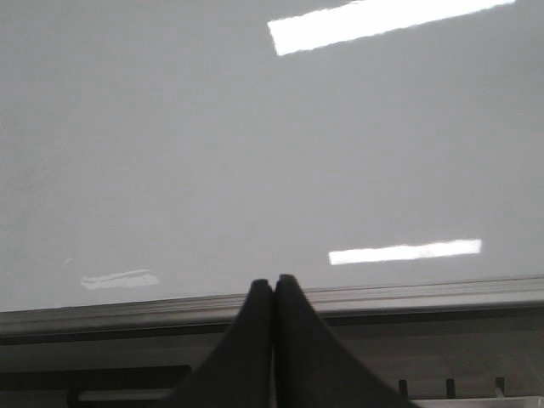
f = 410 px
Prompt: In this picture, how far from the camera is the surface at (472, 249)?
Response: Somewhere near 11.6 in.

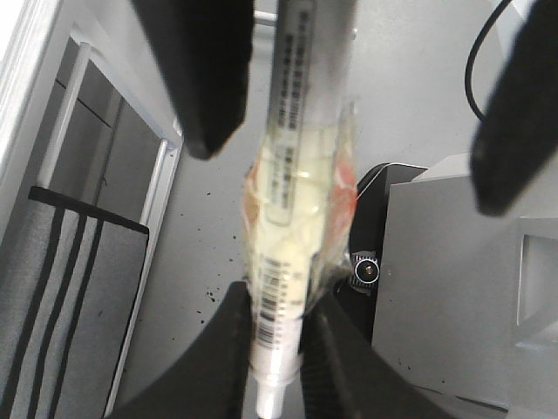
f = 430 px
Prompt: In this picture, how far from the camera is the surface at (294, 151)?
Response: Somewhere near 3.2 in.

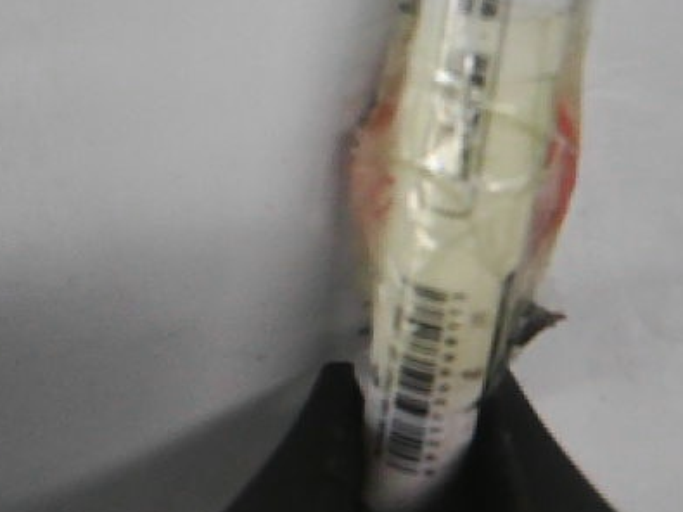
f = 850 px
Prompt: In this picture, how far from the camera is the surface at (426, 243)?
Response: Somewhere near 3.6 in.

